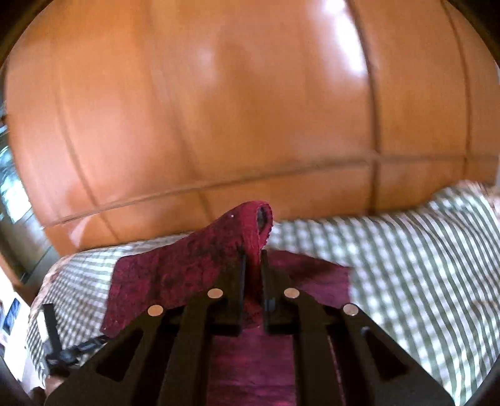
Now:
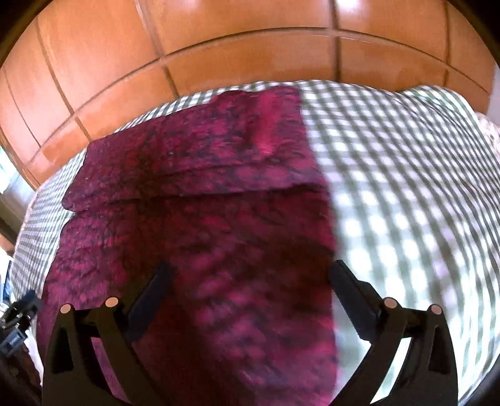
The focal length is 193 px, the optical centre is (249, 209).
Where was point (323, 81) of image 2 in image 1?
[364, 222]
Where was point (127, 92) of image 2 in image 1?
[159, 208]
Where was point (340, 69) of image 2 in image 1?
[377, 196]
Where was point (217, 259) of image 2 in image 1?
out of view
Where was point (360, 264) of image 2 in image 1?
out of view
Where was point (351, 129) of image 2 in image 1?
[389, 291]
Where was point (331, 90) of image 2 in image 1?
[372, 236]
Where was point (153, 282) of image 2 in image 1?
on the gripper
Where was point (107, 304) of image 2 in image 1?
on the gripper
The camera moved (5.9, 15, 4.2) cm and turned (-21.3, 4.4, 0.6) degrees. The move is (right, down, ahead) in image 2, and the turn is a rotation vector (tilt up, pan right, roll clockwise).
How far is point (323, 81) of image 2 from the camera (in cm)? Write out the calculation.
In image 1: (364, 222)
Lens distortion: too large to triangulate
Depth by eye ≈ 29.8 cm
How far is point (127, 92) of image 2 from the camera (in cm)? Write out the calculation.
In image 1: (159, 208)
Lens distortion: too large to triangulate
Depth by eye ≈ 36.3 cm
